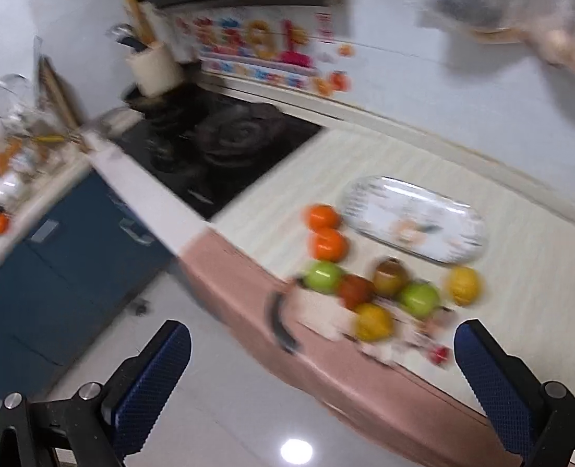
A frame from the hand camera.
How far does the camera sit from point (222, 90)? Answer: 1061 millimeters
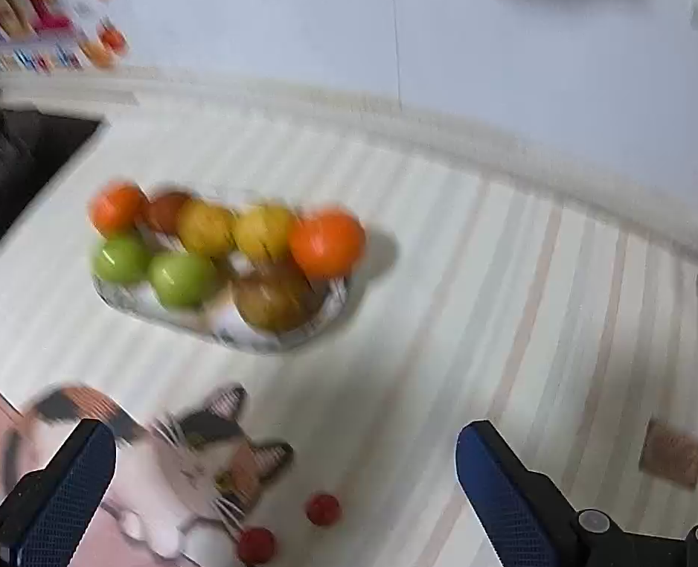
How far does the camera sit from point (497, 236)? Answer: 453 millimeters
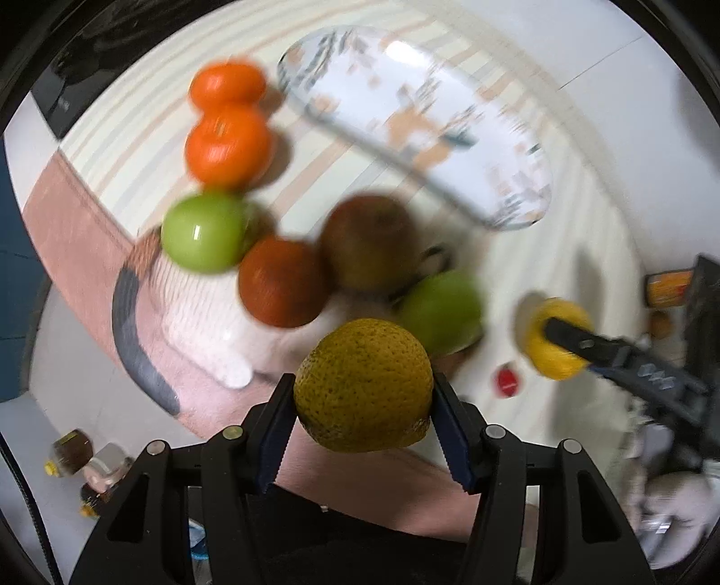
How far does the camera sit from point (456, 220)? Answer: 207 millimeters
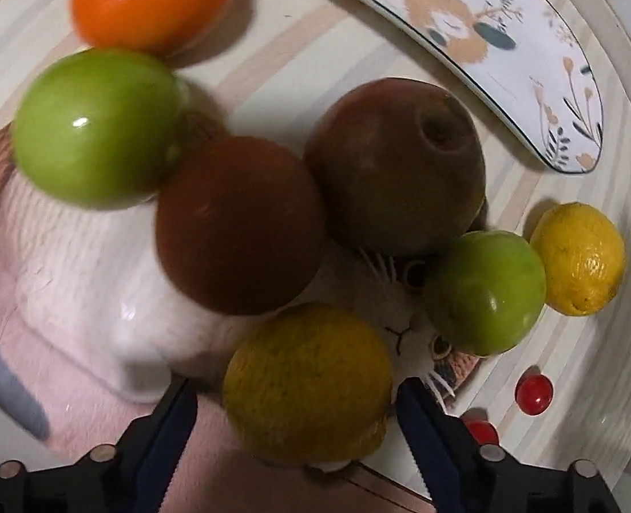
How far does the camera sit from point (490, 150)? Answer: 155 millimeters
